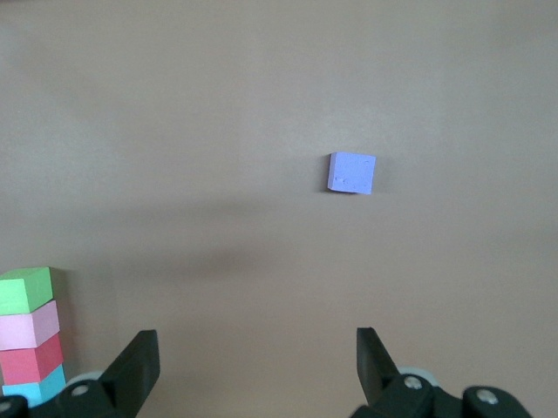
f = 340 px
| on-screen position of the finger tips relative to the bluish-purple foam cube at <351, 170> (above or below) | Below. |
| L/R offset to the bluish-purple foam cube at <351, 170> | 4.8 in right. |
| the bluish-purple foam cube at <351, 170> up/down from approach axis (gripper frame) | 3.1 in up. |
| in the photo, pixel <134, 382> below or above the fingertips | Below. |
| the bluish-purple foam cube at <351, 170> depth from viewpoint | 20.1 in. |
